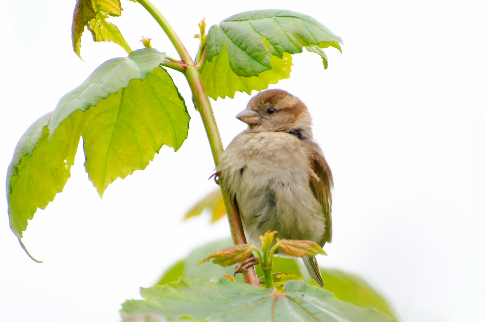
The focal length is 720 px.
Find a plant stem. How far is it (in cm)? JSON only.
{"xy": [217, 151], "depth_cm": 40.9}
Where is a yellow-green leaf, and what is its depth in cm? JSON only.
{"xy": [101, 132], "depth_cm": 41.9}
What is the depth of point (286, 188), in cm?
55.5
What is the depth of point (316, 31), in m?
0.39
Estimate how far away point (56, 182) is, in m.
0.41
